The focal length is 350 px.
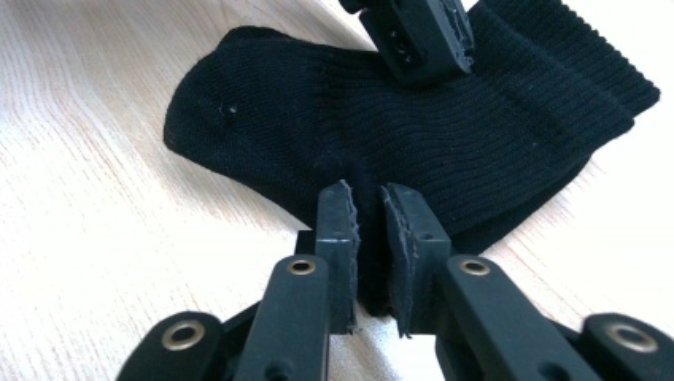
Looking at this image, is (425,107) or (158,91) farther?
(158,91)

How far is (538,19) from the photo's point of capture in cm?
11.4

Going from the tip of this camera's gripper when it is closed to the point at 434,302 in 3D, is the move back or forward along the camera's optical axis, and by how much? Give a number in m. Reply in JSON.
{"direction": "back", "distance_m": 0.040}

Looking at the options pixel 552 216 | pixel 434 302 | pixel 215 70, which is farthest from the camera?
pixel 552 216

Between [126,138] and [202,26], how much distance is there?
0.06 meters

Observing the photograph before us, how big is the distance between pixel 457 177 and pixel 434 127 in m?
0.02

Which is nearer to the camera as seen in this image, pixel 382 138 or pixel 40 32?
pixel 382 138

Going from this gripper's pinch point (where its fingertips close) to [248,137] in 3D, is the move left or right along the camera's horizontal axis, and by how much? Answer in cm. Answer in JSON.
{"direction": "left", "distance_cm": 3.4}

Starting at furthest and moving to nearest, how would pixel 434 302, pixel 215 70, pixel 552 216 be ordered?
pixel 552 216 > pixel 215 70 > pixel 434 302

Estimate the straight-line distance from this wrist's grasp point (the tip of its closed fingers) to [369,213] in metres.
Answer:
0.02

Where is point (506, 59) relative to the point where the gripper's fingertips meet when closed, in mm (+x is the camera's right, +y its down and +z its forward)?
(47, -52, 1)

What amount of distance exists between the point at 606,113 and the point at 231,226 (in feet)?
0.40

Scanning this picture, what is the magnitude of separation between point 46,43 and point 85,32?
0.047ft

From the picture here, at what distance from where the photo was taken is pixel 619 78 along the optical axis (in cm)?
10.6

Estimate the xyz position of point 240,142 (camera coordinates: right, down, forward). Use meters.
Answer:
(-0.027, -0.014, 0.100)

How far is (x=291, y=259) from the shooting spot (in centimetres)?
6.9

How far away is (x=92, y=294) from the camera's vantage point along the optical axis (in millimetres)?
100

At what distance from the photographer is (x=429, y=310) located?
74 mm

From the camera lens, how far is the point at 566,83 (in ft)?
0.34

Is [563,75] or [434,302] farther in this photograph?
[563,75]

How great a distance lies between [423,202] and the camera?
87mm

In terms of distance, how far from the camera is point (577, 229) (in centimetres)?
12.9

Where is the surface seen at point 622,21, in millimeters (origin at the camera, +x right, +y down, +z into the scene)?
(159, -95, 191)

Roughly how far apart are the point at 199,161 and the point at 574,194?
0.14 meters

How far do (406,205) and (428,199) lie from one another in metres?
0.01

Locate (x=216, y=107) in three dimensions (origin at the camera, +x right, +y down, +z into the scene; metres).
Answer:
(-0.034, -0.024, 0.098)

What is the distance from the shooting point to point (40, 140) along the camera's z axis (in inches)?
4.72
